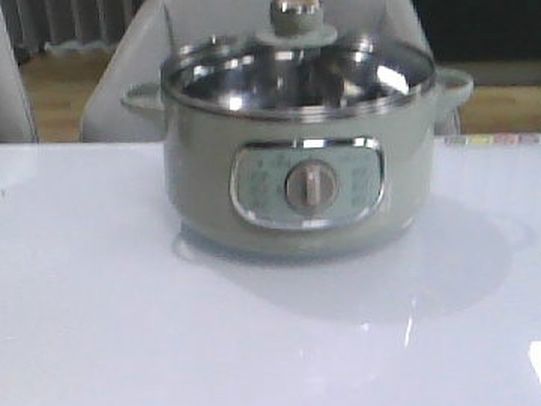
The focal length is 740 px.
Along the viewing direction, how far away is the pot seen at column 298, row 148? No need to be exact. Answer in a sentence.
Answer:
Measured from the camera, the pot seen at column 298, row 148 is 55 centimeters away.
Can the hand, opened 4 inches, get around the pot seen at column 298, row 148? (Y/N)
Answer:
N
